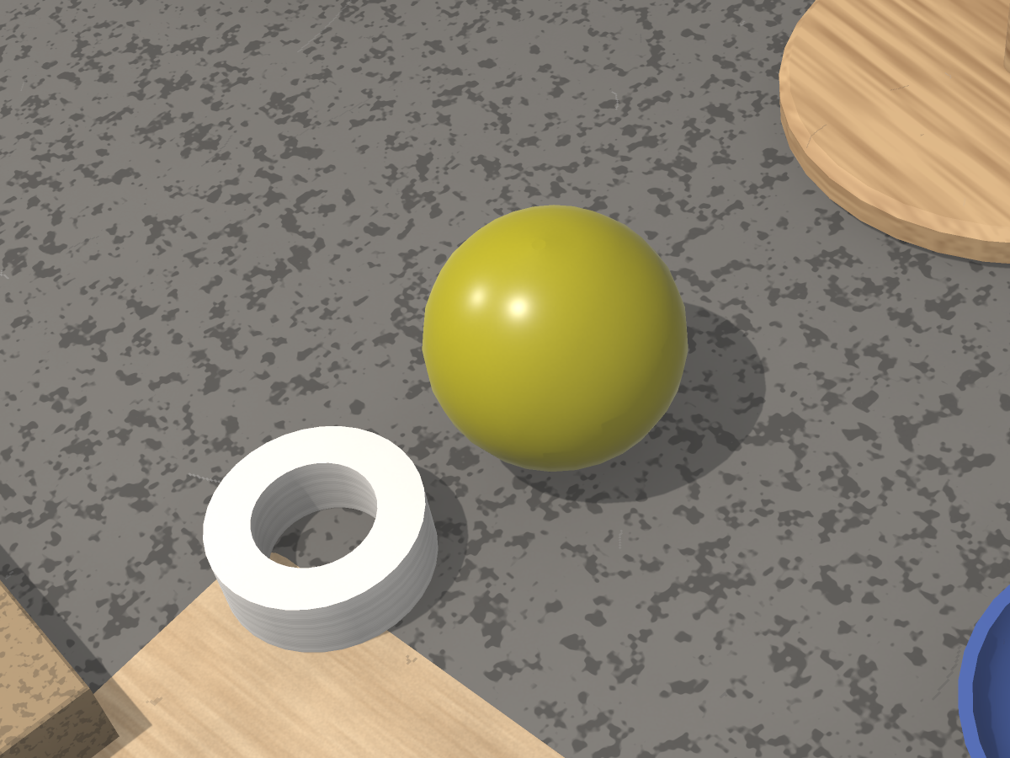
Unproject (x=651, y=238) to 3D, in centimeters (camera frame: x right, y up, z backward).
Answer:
(4.3, 4.1, -49.7)

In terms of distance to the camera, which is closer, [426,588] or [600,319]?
[600,319]

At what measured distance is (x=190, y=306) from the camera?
1.656ft

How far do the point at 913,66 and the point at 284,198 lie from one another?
19.4 centimetres

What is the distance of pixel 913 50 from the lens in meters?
0.514

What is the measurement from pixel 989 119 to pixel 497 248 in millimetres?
167

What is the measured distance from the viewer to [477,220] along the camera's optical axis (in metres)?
0.512

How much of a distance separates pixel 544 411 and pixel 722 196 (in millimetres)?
130

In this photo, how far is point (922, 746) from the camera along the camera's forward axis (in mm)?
382

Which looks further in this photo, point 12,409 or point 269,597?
point 12,409

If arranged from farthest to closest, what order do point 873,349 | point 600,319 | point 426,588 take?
point 873,349 > point 426,588 > point 600,319

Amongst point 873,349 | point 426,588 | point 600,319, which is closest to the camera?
point 600,319

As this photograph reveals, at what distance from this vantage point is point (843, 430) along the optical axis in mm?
442

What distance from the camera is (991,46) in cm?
51.0

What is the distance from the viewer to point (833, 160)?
1.600 feet

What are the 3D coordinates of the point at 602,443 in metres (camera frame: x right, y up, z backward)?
(0.023, -0.015, -0.413)

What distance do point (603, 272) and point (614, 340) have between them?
0.016 metres

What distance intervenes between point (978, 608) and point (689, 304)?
0.122 meters

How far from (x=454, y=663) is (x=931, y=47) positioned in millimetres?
240

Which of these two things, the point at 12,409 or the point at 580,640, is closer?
the point at 580,640

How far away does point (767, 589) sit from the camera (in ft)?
1.359

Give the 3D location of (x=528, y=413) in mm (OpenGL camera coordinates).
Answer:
(6, -8, -404)

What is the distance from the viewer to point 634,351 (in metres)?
0.403
